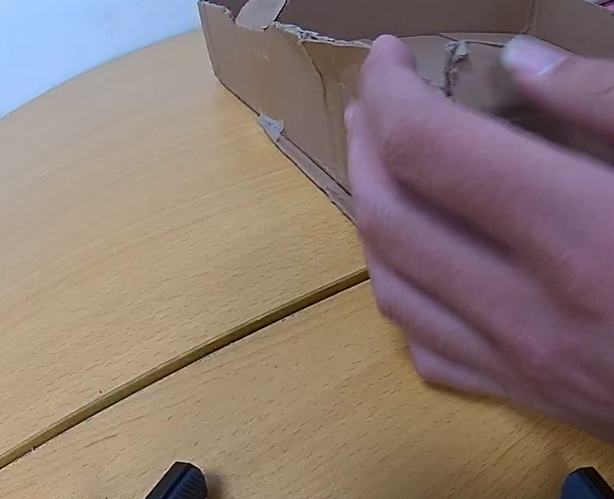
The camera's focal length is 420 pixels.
How far is the surface at (x=201, y=476) from where the picture was taken? (in centimeters) Leave out the unit.
=> 10.3
Need the farther of the surface at (x=411, y=475) and the surface at (x=178, y=12) from the camera.
=> surface at (x=178, y=12)
Compute the depth of the surface at (x=95, y=252) in camera coordinates. (in centimeters) Leave out the unit.
=> 19.8
The surface at (x=186, y=435) — depth? (in centimeters) Leave out the unit.
=> 11.9
depth from camera for the surface at (x=232, y=125)
(in centimeters) Leave out the unit.
=> 28.6
Looking at this photo, what's the depth of the surface at (x=284, y=424)? (in centimeters) Leave out the unit.
=> 11.6
